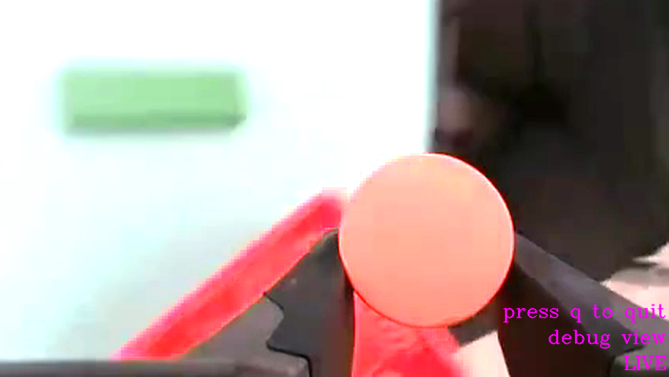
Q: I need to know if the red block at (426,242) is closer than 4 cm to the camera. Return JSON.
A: {"result": false}
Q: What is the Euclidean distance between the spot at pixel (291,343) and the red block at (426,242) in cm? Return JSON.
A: {"result_cm": 3.5}
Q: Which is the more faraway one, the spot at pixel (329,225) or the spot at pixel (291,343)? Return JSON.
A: {"result": "spot at pixel (329,225)"}
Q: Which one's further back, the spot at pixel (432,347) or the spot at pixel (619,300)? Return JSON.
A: {"result": "spot at pixel (432,347)"}
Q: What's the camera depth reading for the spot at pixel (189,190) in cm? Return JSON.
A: {"result_cm": 24.4}
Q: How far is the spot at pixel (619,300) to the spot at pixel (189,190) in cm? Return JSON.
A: {"result_cm": 20.6}
